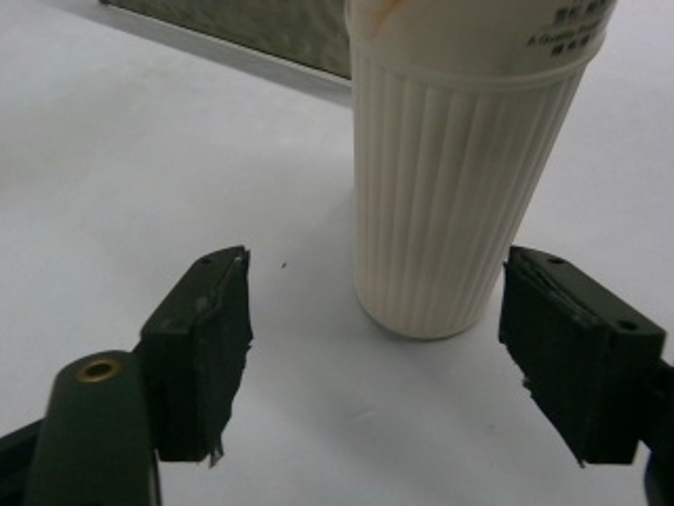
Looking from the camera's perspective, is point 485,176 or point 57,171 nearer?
point 485,176

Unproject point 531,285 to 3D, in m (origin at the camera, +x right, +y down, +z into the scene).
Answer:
(0.038, 0.006, 0.089)

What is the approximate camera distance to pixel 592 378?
0.07 m

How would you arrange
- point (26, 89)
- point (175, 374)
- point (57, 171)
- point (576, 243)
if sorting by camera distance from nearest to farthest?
point (175, 374), point (576, 243), point (57, 171), point (26, 89)

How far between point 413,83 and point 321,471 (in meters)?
0.12

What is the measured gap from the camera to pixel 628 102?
249 mm

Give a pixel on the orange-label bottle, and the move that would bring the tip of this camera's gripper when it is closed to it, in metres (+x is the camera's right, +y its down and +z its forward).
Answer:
(453,201), offset (0.021, -0.020, 0.005)

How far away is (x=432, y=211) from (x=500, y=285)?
0.272 feet

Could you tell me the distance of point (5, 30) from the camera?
336mm

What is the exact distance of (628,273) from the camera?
189 mm

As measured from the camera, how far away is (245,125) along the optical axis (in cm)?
25.6

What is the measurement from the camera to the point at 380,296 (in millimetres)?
165

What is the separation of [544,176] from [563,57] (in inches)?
5.61

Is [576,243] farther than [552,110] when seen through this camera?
Yes

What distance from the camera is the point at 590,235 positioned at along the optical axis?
0.20 meters

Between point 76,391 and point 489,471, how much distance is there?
0.439ft

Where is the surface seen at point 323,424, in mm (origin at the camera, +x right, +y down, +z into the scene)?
(-5, 61, 161)

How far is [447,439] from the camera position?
0.512 feet
